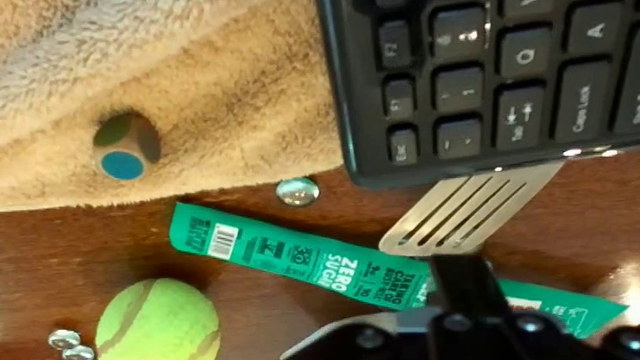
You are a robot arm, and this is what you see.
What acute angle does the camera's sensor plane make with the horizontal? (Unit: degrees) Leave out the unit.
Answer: 47
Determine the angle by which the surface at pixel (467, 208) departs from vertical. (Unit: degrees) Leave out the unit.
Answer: 66
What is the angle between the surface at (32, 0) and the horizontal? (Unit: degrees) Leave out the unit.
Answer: 12
